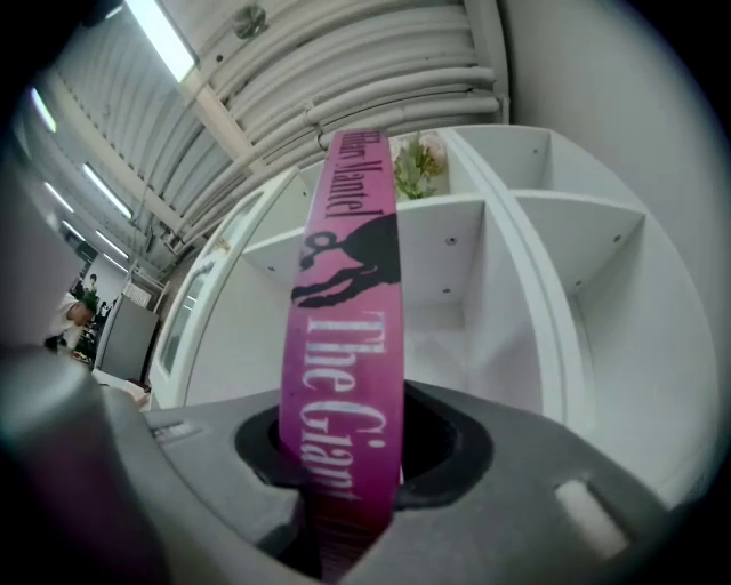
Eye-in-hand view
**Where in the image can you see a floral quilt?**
I'd need a view that shows the floral quilt, and this one doesn't.

**I need to know if the point at 414,278 is closer than 200mm to the camera. Return a boolean.**
False

**Taking 100mm as the threshold, is the point at 385,295 beyond it from the camera? Return a boolean.**
False

